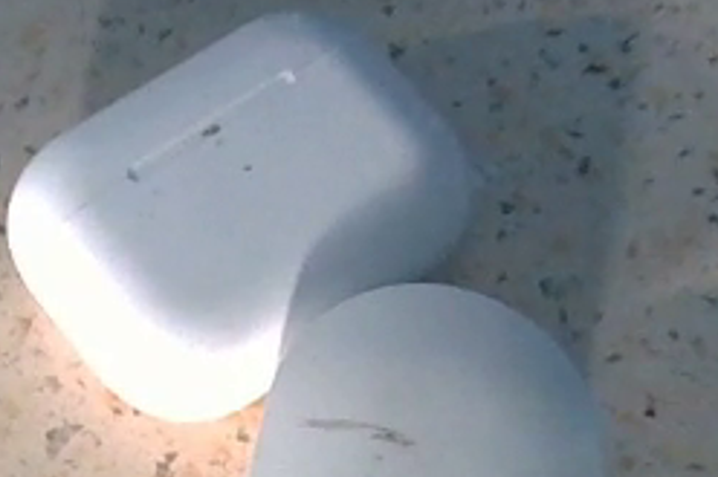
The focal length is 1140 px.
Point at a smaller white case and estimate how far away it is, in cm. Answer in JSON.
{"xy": [276, 177], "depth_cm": 14.7}
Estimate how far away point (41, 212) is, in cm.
14.6
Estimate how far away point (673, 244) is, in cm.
17.0
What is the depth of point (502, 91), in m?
0.181
